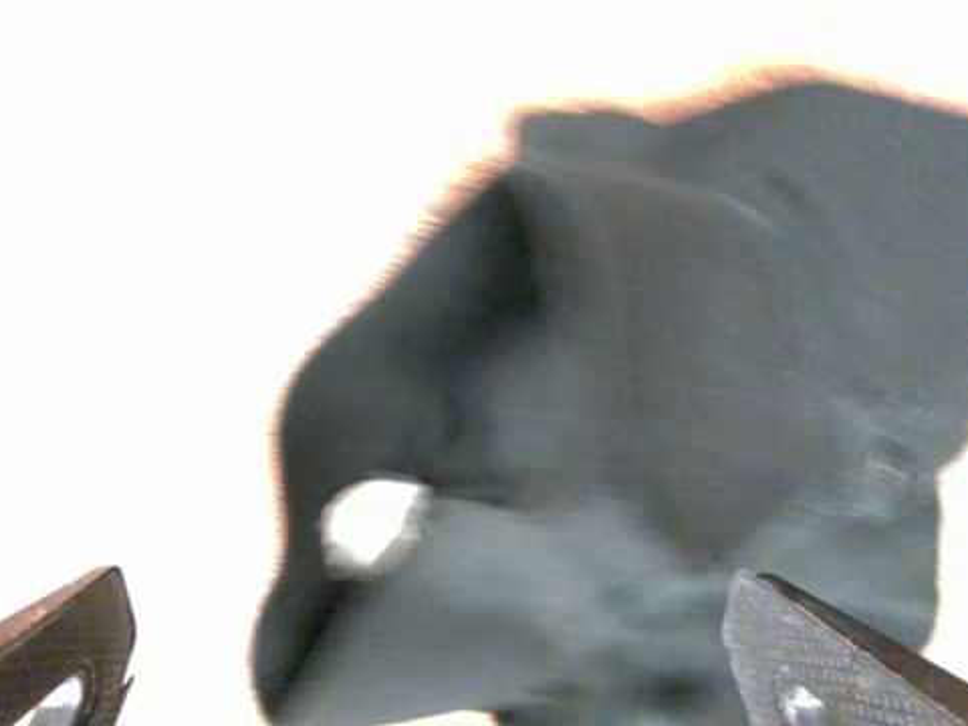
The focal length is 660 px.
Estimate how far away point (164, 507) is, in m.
0.26
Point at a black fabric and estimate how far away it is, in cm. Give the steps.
Position in the image: (658, 361)
Edge pixels: (300, 373), (955, 451)
Size in pixels = √((955 − 300)² + (451 − 373)²) = 660 px
True size ≈ 21.7 cm
Distance = focal length × true size ÷ size in pixels = 660 × 21.7 ÷ 660 = 21.7 cm
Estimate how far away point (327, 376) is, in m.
0.24
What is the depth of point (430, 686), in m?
0.23
